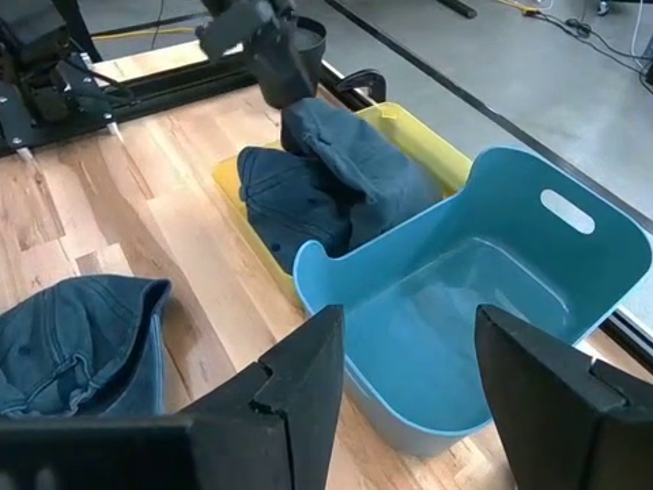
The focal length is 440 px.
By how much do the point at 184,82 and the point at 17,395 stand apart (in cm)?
50.5

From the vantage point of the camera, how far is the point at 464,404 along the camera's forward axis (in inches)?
14.72

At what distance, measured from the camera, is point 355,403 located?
1.233ft

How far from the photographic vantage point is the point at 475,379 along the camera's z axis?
0.388 metres

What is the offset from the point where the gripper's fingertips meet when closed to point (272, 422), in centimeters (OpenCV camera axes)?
(-3.0, 0.4, -5.1)

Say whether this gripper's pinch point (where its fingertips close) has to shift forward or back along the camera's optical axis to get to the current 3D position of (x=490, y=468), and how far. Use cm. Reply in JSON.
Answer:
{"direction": "forward", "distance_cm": 23.6}

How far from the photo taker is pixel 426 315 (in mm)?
435

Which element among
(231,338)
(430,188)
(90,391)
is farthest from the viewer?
(430,188)

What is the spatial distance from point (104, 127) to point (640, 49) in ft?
10.631

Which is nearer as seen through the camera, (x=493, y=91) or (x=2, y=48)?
(x=2, y=48)

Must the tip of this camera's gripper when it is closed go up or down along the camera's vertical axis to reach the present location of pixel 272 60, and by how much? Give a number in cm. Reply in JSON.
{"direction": "up", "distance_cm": 18.4}

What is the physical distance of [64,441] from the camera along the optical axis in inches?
1.47

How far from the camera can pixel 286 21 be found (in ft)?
1.267

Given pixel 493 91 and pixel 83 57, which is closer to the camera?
pixel 83 57

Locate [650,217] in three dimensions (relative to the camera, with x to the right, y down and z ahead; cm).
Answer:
(138.4, -11.9, 172.8)

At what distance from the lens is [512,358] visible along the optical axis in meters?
0.080

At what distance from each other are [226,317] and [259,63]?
241mm

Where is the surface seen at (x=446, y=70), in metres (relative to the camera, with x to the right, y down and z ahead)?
(0.715, -1.036, 2.542)

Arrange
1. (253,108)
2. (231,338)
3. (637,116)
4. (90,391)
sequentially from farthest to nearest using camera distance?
(637,116) > (253,108) > (231,338) > (90,391)

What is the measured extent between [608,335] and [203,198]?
0.480 meters

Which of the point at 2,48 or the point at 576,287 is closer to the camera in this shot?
the point at 576,287

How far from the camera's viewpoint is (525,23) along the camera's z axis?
2972mm

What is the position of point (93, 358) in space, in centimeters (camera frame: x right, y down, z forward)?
(-20.3, 10.0, 41.0)

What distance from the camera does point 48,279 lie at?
0.483 meters

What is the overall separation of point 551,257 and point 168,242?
1.368 feet

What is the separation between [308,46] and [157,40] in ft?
7.919

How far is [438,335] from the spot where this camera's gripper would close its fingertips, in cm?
33.2
